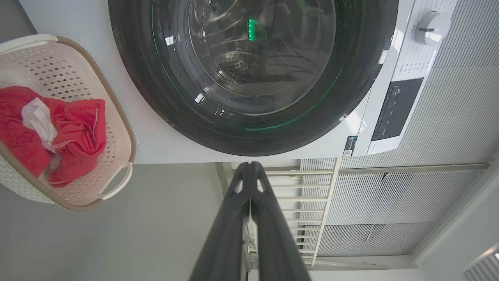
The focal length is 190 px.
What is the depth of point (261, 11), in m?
0.354
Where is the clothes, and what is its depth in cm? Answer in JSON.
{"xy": [77, 128], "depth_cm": 29.8}
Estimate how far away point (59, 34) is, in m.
0.351
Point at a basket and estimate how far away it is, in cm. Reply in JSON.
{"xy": [117, 117], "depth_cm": 43.4}
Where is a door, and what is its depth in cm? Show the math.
Pixel: (351, 98)
Endpoints: (131, 78), (375, 78)
Size in pixels = 375 - 131 = 244 px
Real size ≈ 45.6 cm
Depth = focal length × real size / size in pixels = 190 × 45.6 / 244 = 35.5 cm
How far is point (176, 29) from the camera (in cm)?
36.3
